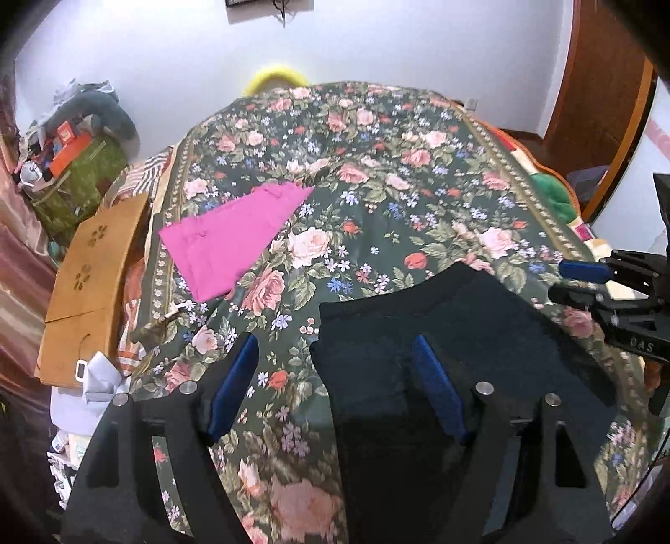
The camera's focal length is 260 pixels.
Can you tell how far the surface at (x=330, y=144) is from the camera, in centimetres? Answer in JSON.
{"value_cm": 52.2}
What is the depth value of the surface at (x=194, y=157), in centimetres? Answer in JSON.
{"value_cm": 49.2}
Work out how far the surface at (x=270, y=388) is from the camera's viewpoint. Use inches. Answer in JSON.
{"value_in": 8.1}
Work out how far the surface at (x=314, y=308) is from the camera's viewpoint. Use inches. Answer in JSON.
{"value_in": 9.9}
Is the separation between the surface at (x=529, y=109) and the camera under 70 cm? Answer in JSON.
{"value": false}
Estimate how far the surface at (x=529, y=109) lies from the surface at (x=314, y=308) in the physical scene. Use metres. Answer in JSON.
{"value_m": 2.313}
